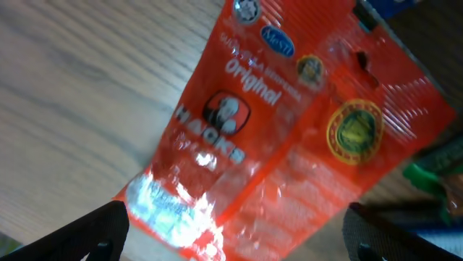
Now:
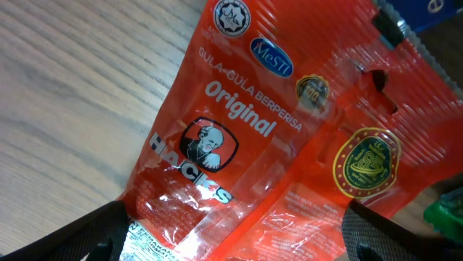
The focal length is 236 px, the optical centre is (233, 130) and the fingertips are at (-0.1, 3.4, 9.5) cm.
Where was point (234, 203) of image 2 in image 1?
[246, 161]
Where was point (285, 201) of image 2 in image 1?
[288, 160]
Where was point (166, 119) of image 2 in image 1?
[192, 92]
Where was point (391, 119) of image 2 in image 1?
[374, 93]
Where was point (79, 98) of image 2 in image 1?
[110, 81]
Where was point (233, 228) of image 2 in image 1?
[245, 184]
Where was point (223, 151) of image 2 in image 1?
[238, 117]
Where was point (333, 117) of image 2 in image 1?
[327, 90]
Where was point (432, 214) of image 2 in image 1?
[410, 172]
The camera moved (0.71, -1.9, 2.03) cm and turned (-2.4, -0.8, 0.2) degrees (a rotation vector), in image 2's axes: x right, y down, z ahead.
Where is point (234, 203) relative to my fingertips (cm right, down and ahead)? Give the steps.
Match in image 1: (246, 161)
Lens distortion: small
Corrected for the turn = (246, 161) rotated by (2.4, 0.8, -0.2) degrees = (249, 151)
Parallax in y = 151 - 203 = -52 px
Pixels from centre = 151 - 130 = 21 px
Depth = (focal length × move down - pixels from centre × move ahead) / parallax = (236 × (-1.9) - 21 × 2.03) / (-52) = (-448.4 - 42.63) / (-52) = -491.03 / (-52) = 9.4 cm
Right of the camera = (x - centre x) × depth / focal length = (234 - 233) × 9.4 / 236 = 0.0 cm
Down from the camera = (y - centre y) × depth / focal length = (203 - 130) × 9.4 / 236 = 2.9 cm
Offset = (right, down, depth) - fingertips = (0.0, 2.9, 9.4) - (-0.1, 3.4, 9.5) = (0.1, -0.5, -0.1) cm
Between the fingers? yes
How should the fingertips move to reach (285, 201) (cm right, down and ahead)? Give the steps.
Match in image 1: (288, 160)
Lens distortion: small
Corrected for the turn = (288, 160) rotated by (2.4, 0.8, -0.2) degrees = (291, 150)
Parallax in y = 150 - 201 = -51 px
Pixels from centre = 150 - 130 = 20 px
Depth = (focal length × move down - pixels from centre × move ahead) / parallax = (236 × (-1.9) - 20 × 2.03) / (-51) = (-448.4 - 40.6) / (-51) = -489 / (-51) = 9.6 cm
Right of the camera = (x - centre x) × depth / focal length = (285 - 233) × 9.6 / 236 = 2.1 cm
Down from the camera = (y - centre y) × depth / focal length = (201 - 130) × 9.6 / 236 = 2.9 cm
Offset = (right, down, depth) - fingertips = (2.1, 2.9, 9.6) - (-0.1, 3.4, 9.5) = (2.2, -0.5, 0.1) cm
Between the fingers? maybe
